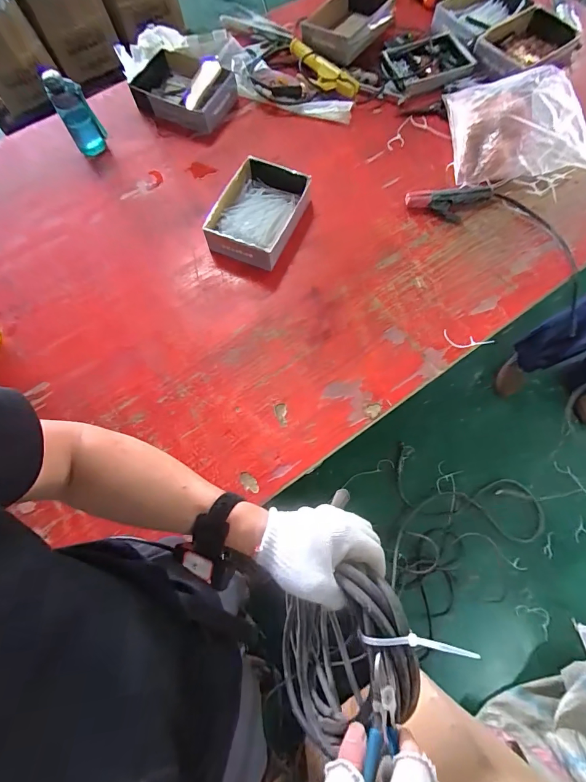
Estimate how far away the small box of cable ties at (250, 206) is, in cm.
88.5
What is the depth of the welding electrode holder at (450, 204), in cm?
89.8
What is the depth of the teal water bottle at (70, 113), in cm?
90.5
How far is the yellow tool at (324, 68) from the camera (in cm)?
105.8
